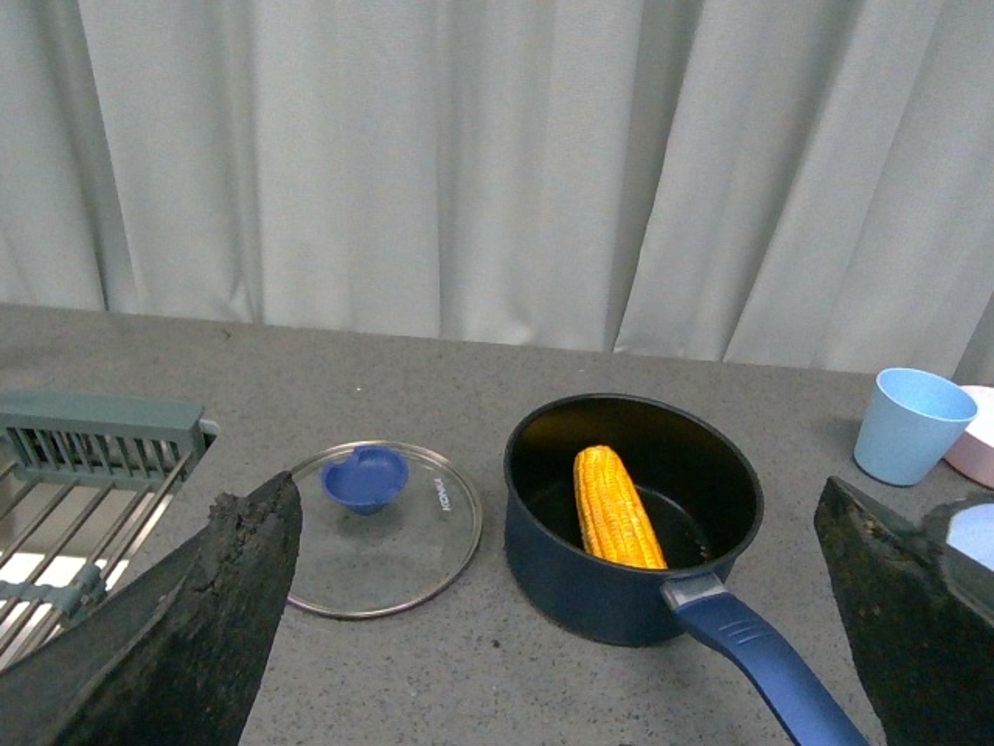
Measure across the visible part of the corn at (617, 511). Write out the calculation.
Physical span: about 4.3 cm
Edges: (581, 526), (640, 502)
Span in the image = sqrt((640 - 581)^2 + (526 - 502)^2) = 64 px
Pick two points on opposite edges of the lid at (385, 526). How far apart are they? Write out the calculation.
Physical span: about 12.5 cm
Edges: (382, 614), (388, 442)
Span in the image = sqrt((388 - 382)^2 + (614 - 442)^2) = 172 px
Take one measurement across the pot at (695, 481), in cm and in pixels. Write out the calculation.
Physical span: about 13.6 cm
Edges: (662, 640), (750, 463)
Span in the image = sqrt((750 - 662)^2 + (640 - 463)^2) = 198 px
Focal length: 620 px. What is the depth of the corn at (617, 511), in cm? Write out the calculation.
Depth = focal length * physical span / span in the image = 620 * 4.3 / 64 = 41.7 cm
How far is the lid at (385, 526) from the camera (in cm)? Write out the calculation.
Depth = focal length * physical span / span in the image = 620 * 12.5 / 172 = 45.1 cm
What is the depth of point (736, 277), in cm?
67.3
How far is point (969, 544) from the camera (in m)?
0.482
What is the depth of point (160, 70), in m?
0.569
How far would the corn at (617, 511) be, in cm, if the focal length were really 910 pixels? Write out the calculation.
Depth = focal length * physical span / span in the image = 910 * 4.3 / 64 = 61.1 cm
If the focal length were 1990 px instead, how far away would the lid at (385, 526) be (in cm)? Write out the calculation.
Depth = focal length * physical span / span in the image = 1990 * 12.5 / 172 = 144.6 cm
